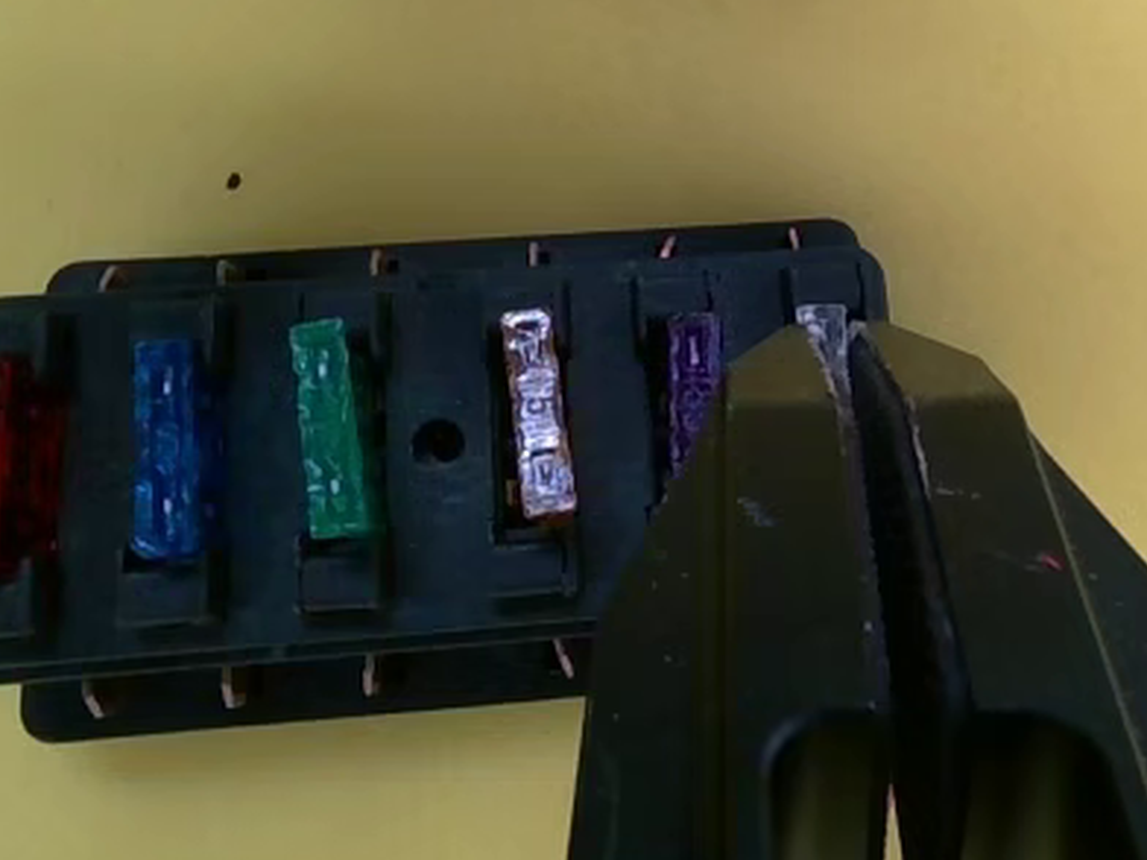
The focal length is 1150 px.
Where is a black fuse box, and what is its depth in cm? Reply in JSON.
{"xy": [475, 604], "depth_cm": 11.4}
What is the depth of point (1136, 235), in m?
0.144
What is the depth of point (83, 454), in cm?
11.8
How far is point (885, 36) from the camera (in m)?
0.148
